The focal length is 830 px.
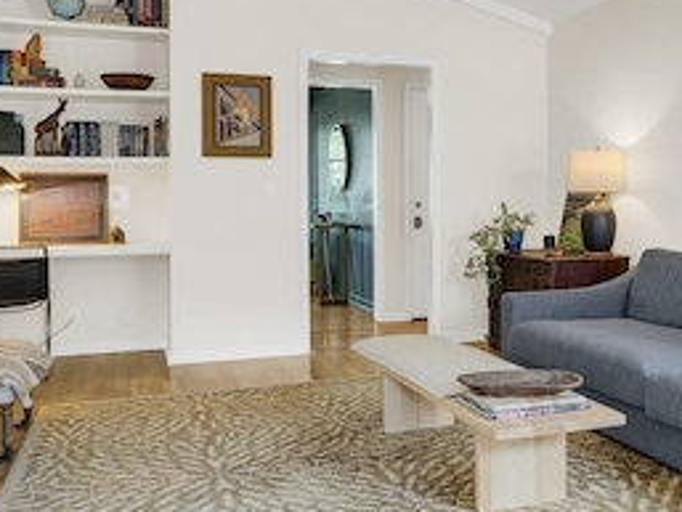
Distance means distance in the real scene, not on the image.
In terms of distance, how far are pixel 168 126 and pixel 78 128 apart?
54cm

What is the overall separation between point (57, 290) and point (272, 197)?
153 centimetres

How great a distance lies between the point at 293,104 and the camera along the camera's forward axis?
545cm

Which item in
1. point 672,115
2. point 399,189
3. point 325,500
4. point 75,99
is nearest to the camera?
point 325,500

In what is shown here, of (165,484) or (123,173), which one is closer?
(165,484)

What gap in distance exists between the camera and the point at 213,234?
538cm

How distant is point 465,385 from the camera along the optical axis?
9.14 ft

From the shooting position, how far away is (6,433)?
11.4 ft

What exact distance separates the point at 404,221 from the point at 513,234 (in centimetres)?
158

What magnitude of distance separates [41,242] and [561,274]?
3252 mm

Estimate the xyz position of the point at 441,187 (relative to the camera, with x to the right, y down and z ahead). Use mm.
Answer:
(731, -492, 5806)

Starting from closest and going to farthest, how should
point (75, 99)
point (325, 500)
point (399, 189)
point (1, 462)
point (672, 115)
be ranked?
point (325, 500), point (1, 462), point (672, 115), point (75, 99), point (399, 189)

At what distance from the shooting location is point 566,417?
8.42 ft

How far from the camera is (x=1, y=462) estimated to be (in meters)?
3.42

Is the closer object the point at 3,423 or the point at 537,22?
the point at 3,423

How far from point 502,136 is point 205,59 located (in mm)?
2142

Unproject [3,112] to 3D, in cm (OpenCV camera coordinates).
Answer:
(-206, -90, 537)

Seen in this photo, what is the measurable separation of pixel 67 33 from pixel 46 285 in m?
1.70

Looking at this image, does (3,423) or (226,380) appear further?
(226,380)

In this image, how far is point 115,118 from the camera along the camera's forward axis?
5.64 m

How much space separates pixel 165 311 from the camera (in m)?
5.82

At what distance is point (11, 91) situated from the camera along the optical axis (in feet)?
17.0

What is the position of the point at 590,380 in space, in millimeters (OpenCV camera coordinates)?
(1029, 509, 3320)
